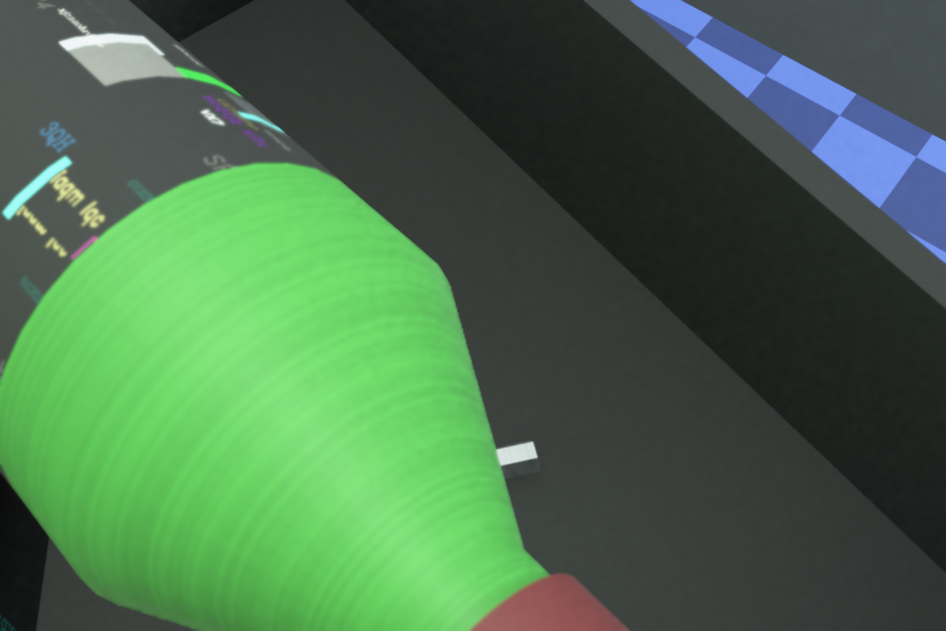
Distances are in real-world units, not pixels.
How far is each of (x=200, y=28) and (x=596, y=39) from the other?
0.441ft

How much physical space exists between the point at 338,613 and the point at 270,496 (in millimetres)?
17

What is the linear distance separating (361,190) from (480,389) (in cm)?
6.5

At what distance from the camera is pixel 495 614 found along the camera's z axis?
15.3 centimetres

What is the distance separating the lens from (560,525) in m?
0.280

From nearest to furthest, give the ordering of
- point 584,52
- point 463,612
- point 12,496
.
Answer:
point 463,612 → point 12,496 → point 584,52

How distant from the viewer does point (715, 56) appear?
0.355 meters

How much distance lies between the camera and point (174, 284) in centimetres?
16.4

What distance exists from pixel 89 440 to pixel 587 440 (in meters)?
0.150

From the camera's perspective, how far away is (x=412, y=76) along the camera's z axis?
34.5cm

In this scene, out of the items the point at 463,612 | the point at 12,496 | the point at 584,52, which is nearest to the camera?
the point at 463,612

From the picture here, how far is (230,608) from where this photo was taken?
0.166m

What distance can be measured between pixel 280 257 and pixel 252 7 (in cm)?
21.0

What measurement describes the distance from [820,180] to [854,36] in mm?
517

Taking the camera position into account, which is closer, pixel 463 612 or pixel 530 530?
pixel 463 612

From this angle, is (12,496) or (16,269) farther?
(12,496)

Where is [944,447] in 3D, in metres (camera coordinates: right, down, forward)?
(0.094, 0.026, 0.250)

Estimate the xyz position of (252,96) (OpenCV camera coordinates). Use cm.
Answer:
(-6.0, -5.9, 34.1)

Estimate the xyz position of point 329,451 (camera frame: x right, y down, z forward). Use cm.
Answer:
(-1.8, 1.7, 16.0)

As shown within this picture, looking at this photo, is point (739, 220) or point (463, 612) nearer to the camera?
point (463, 612)

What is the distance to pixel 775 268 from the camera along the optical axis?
0.859 feet

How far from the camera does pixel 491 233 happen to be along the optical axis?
1.047ft

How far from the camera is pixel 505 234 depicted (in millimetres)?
319
